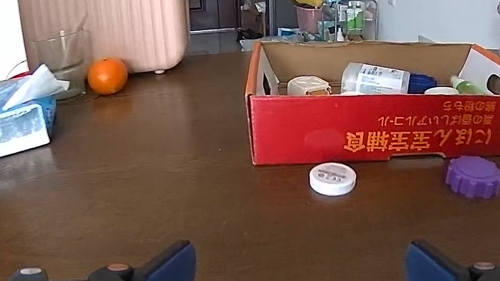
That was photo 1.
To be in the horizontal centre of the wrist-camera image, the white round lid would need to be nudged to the left.
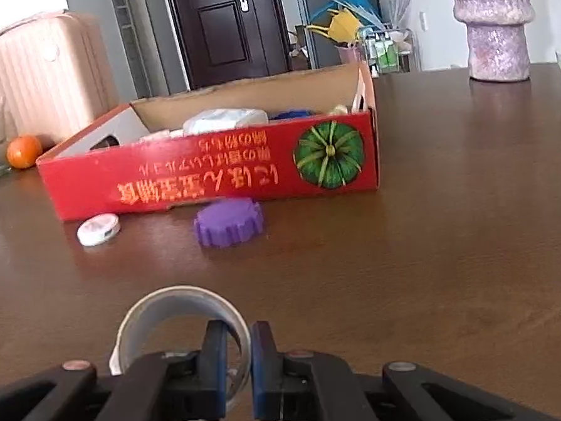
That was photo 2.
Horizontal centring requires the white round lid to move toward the right.
